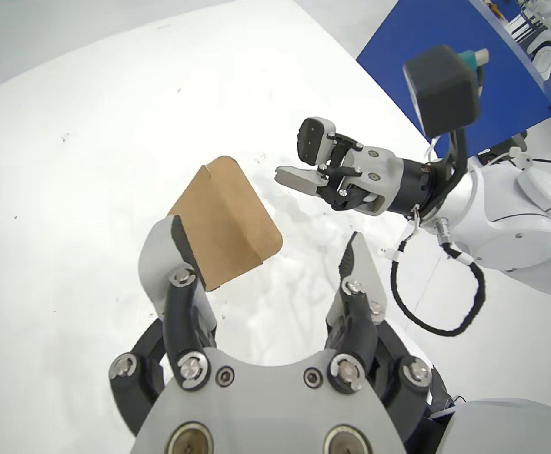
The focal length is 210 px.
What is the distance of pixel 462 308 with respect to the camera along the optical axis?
1.240 meters

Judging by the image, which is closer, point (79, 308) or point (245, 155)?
point (79, 308)

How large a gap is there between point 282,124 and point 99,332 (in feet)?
1.314

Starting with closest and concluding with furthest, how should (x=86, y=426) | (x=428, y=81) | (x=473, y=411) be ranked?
(x=428, y=81), (x=86, y=426), (x=473, y=411)

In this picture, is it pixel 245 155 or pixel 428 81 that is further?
pixel 245 155

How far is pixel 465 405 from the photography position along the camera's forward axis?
31.2cm

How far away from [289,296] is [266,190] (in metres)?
0.164

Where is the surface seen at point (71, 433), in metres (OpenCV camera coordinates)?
(-0.211, 0.214, 0.171)

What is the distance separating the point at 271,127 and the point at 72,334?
39.4cm

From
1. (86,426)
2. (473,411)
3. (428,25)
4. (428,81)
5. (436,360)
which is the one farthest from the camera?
(436,360)

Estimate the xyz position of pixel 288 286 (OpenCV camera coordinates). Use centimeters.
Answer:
(1.8, 8.5, 29.7)

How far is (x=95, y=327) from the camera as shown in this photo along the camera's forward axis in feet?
0.679

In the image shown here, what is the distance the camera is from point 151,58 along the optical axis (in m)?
0.319

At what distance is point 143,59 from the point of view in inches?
12.35

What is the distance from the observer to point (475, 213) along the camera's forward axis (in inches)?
7.57

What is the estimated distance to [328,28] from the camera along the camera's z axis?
1664 mm

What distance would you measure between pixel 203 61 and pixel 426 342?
162.8 cm

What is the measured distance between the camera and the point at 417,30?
67.0 cm

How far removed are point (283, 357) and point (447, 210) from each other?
25.4 centimetres

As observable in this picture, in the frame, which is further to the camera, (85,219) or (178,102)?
(178,102)

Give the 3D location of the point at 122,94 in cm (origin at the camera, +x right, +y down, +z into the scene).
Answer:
(-22.4, -19.5, 28.7)

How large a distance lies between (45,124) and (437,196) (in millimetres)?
468

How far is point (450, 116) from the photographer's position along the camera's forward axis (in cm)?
13.1
